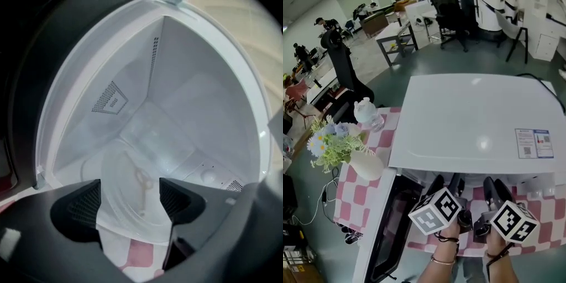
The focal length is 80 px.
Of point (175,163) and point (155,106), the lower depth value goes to point (155,106).
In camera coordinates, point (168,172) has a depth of 333 mm.
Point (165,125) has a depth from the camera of 292 mm.
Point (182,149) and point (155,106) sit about 190 mm from each other.
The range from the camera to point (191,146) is 295 mm.
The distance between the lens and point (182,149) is 312 mm.
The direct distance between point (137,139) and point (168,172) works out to 189 mm.
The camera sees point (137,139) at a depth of 308 mm.
